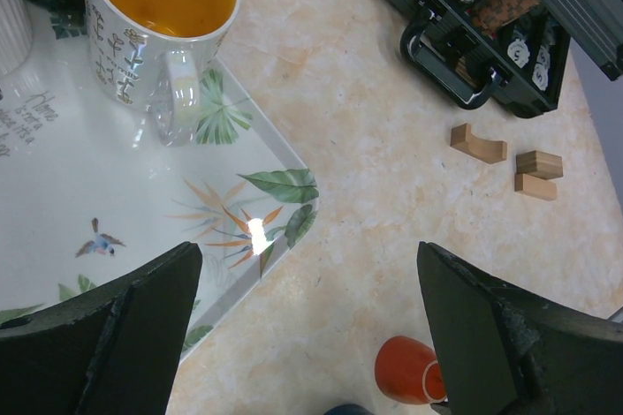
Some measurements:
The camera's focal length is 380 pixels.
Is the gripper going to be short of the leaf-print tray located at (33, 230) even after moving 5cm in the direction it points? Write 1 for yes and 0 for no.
1
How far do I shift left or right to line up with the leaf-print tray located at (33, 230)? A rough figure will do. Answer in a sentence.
Lining my fingers up with the leaf-print tray located at (33, 230) takes a sideways move of 20cm to the left.
